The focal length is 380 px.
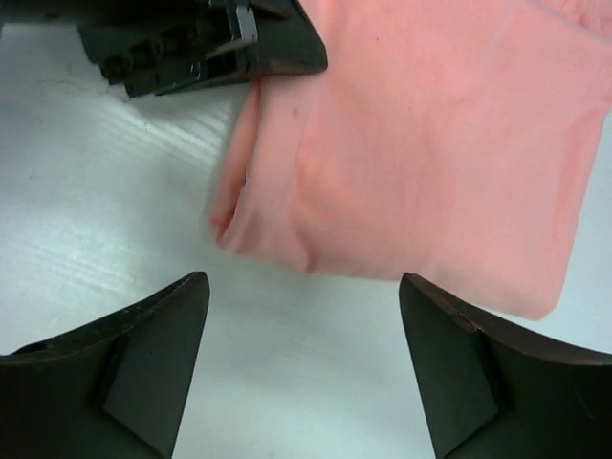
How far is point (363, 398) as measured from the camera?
25.8cm

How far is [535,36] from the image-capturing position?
24.3 centimetres

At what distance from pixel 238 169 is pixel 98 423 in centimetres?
13.8

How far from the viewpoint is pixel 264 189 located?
0.627 feet

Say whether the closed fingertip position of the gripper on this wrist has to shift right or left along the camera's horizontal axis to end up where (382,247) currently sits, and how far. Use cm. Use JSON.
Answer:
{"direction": "right", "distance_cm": 4.7}

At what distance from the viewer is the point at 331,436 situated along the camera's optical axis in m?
0.254

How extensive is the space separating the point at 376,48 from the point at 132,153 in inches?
5.54

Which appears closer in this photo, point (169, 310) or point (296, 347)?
point (169, 310)

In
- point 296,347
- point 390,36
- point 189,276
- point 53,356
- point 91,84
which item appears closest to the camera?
point 53,356

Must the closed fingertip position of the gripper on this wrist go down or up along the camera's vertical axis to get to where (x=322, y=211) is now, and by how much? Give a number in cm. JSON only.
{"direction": "up", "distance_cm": 2.9}

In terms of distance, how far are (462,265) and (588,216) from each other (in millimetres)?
142

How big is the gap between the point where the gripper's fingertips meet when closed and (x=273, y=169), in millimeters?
67

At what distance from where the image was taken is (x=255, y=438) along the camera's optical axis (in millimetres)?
235

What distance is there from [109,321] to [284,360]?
0.508 ft

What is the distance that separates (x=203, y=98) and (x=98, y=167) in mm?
61

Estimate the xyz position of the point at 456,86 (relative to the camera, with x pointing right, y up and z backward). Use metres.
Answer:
(0.094, 0.086, -0.228)

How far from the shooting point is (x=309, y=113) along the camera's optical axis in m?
0.195

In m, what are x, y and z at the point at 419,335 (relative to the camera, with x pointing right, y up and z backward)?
(0.038, -0.035, -0.123)

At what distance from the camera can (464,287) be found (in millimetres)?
250

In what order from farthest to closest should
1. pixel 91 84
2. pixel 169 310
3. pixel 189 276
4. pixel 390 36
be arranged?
pixel 390 36
pixel 91 84
pixel 189 276
pixel 169 310

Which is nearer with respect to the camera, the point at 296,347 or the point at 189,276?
the point at 189,276

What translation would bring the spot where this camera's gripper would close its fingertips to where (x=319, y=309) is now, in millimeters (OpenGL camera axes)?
(11, -30, -85)

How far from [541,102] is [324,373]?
23.3 cm

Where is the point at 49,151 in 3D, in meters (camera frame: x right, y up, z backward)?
(-0.118, 0.035, -0.173)

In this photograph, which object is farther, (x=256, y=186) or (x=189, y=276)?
(x=256, y=186)

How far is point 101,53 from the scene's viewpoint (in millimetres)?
139

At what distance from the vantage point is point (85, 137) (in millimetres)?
177
